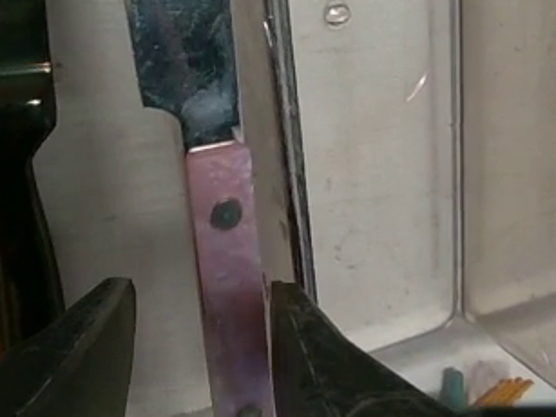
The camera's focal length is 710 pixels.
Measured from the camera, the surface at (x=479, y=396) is 270 millimeters away.
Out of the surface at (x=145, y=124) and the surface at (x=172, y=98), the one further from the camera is the surface at (x=145, y=124).
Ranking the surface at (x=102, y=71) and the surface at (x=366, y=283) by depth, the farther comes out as the surface at (x=366, y=283).
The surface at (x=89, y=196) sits 186 millimeters from the camera.
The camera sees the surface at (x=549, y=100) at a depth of 189 millimeters.
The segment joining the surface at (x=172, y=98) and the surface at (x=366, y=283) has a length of 130 millimeters.
